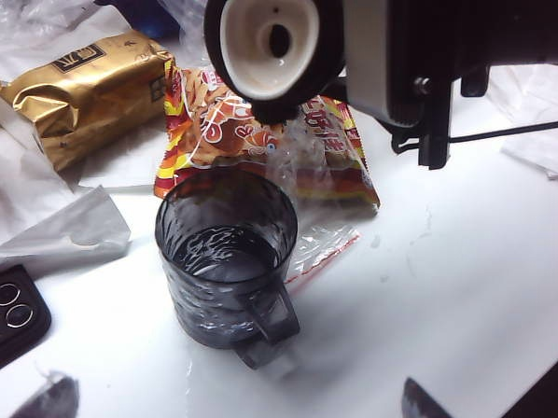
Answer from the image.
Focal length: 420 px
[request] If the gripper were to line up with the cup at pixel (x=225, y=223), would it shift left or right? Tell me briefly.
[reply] Aligning the TCP with the cup at pixel (x=225, y=223) requires a shift to the left.
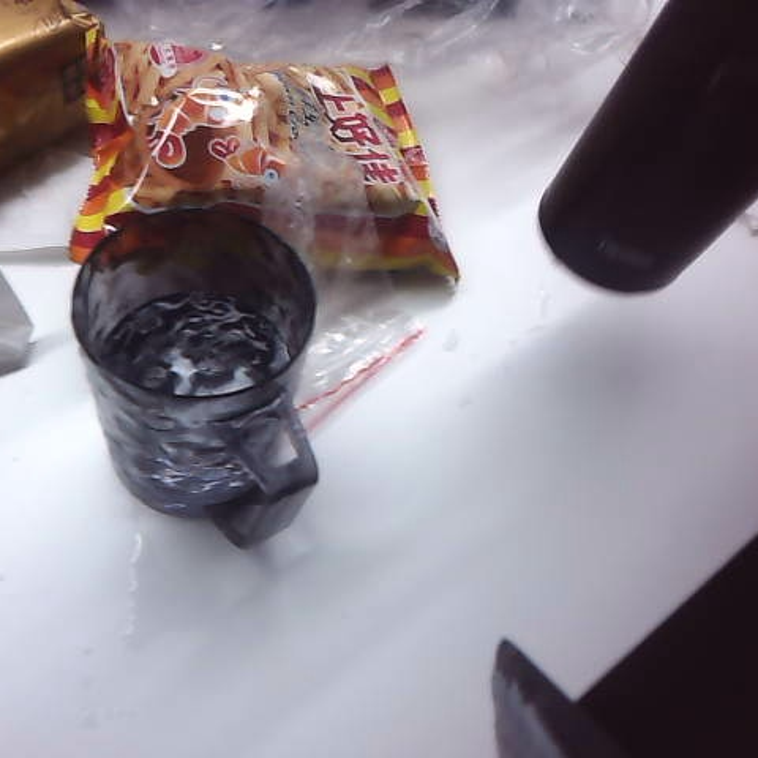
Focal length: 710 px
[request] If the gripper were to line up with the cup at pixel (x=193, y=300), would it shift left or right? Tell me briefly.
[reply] Aligning the TCP with the cup at pixel (x=193, y=300) requires a shift to the left.
